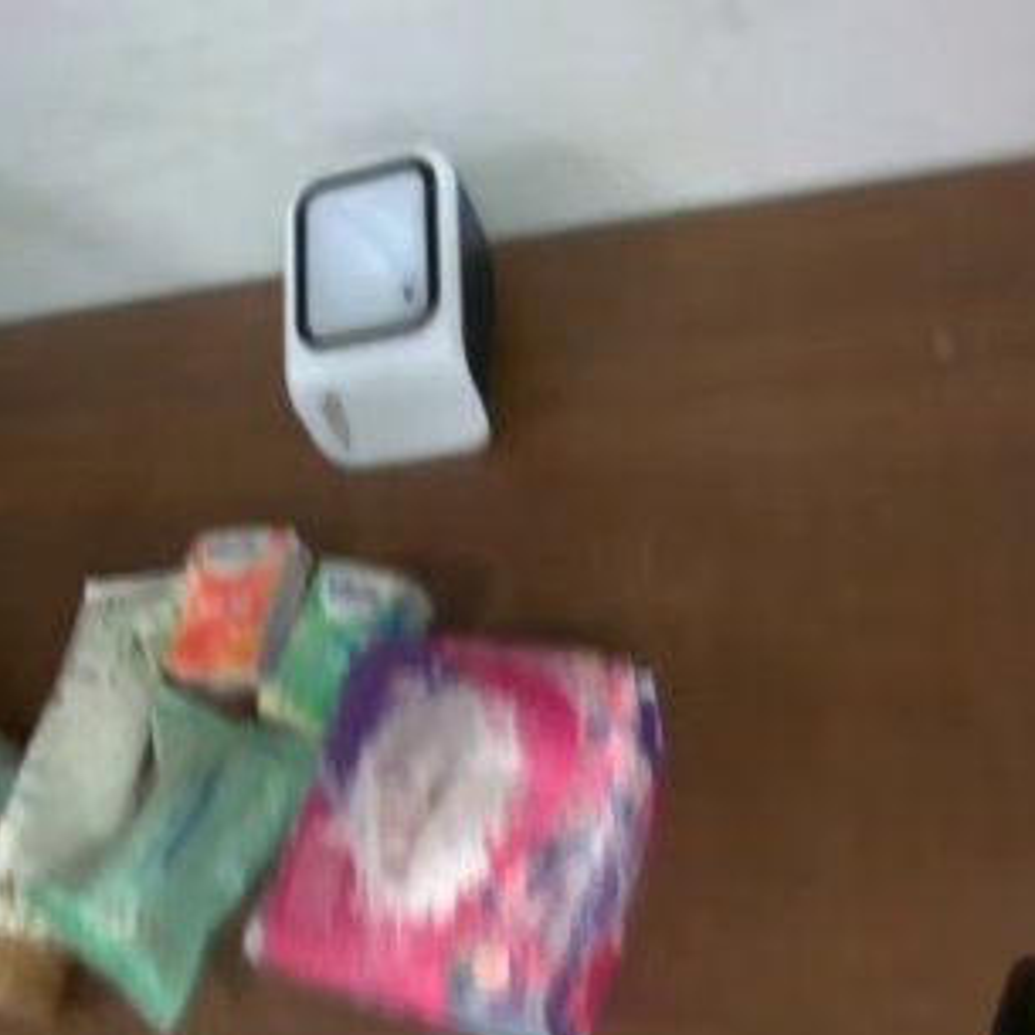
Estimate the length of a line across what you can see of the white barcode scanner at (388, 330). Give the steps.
True size: about 14.0 cm
Opposite edges: (388, 161), (388, 463)
Size in the image = 463 - 161 = 302 px
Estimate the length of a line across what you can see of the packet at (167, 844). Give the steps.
True size: about 11.2 cm
Opposite edges: (98, 969), (235, 723)
Size in the image = sqrt((235 - 98)^2 + (969 - 723)^2) = 282 px
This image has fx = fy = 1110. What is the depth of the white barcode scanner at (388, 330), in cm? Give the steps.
Depth = focal length * true size / size in the image = 1110 * 14.0 / 302 = 51.5 cm
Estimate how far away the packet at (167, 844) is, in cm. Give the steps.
Depth = focal length * true size / size in the image = 1110 * 11.2 / 282 = 44.1 cm
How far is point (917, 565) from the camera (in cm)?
42.6
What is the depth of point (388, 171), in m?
0.511
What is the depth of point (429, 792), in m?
0.387
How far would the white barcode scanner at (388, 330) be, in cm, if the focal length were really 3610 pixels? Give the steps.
Depth = focal length * true size / size in the image = 3610 * 14.0 / 302 = 167.4 cm
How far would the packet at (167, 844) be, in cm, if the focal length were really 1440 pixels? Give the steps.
Depth = focal length * true size / size in the image = 1440 * 11.2 / 282 = 57.2 cm
